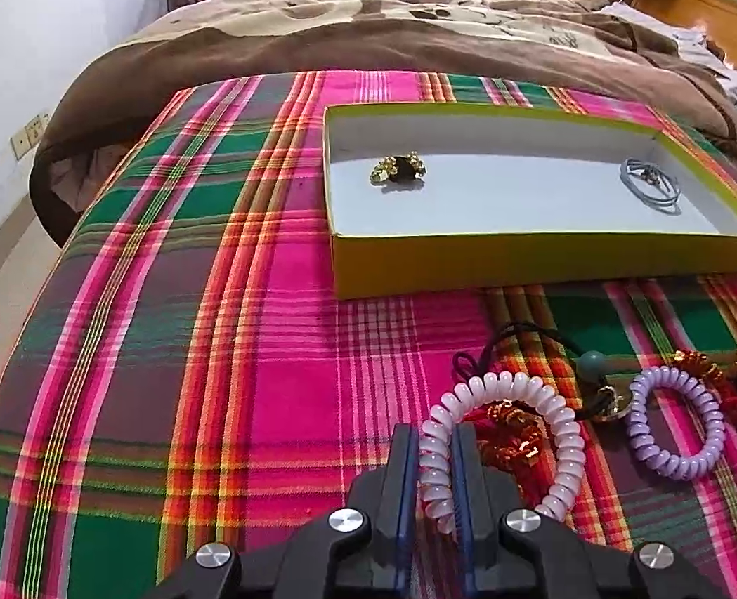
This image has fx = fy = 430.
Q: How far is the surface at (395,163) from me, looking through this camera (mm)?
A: 249 millimetres
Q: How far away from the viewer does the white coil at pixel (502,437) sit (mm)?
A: 131 millimetres
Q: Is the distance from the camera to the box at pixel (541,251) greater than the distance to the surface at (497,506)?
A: Yep
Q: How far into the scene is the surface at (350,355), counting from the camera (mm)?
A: 170 millimetres
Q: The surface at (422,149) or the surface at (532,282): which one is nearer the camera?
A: The surface at (532,282)
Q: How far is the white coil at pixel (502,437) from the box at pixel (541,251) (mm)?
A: 88 millimetres
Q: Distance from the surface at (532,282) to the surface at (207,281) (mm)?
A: 156 millimetres
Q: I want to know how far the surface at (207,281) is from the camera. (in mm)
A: 199 millimetres
